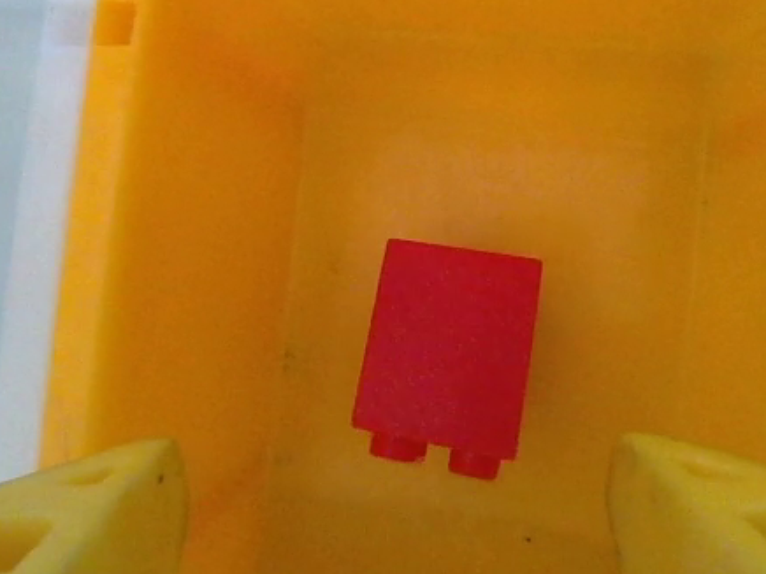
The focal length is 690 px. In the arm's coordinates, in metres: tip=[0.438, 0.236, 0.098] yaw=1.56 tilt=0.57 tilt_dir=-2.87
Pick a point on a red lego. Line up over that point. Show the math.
Red lego: at (445, 373)
Spot straight below the gripper: (432, 410)
Offset right in the image ≈ 0.003 m
Offset up in the image ≈ 0.007 m
Image right, in the arm's axes = (cos(yaw), sin(yaw)) = (cos(1.56), sin(1.56)) = (0.011, 1.000)
Image up, in the arm's axes = (-sin(yaw), cos(yaw)) = (-1.000, 0.011)
Move = offset right × image right + offset up × image up = 0.003 × (0.011, 1.000) + 0.007 × (-1.000, 0.011) = (-0.007, 0.003) m
New position = tip + move = (0.438, 0.236) + (-0.007, 0.003) = (0.431, 0.239) m
Length of the move = √((-0.007)² + 0.003²) = 0.008 m
Lined up before the move (within 0.02 m)? 0.008 < 0.02, so yes
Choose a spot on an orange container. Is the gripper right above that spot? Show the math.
Orange container: at (631, 51)
Spot straight below the gripper: (432, 410)
Offset right in the image ≈ 0.045 m
Offset up in the image ≈ 0.078 m
Image right, in the arm's axes = (cos(yaw), sin(yaw)) = (cos(1.56), sin(1.56)) = (0.011, 1.000)
Image up, in the arm's axes = (-sin(yaw), cos(yaw)) = (-1.000, 0.011)
Move = offset right × image right + offset up × image up = 0.045 × (0.011, 1.000) + 0.078 × (-1.000, 0.011) = (-0.078, 0.046) m
New position = tip + move = (0.438, 0.236) + (-0.078, 0.046) = (0.360, 0.282) m
Length of the move = √((-0.078)² + 0.046²) = 0.091 m
Lined up (within 0.02 m)? 0.091 ≥ 0.02, so no
